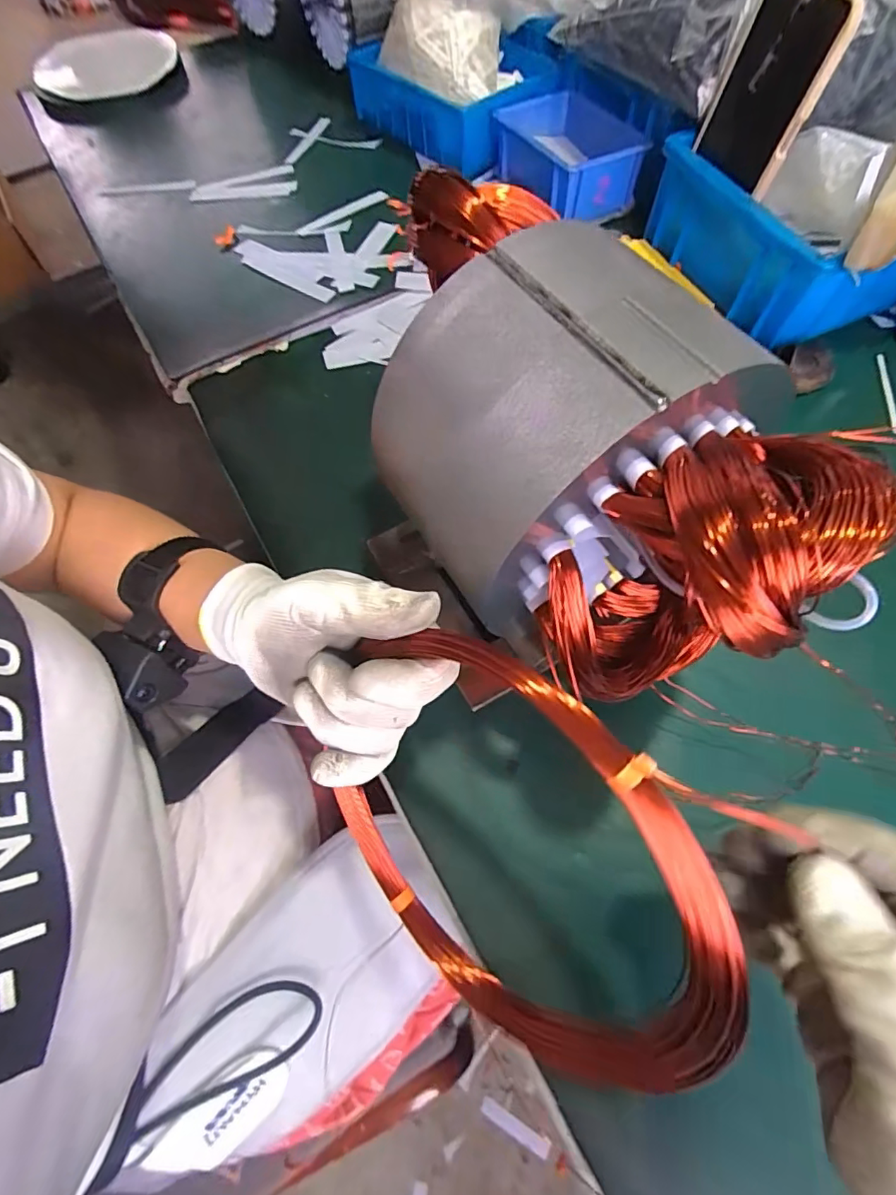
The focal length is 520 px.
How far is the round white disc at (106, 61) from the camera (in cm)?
74.1
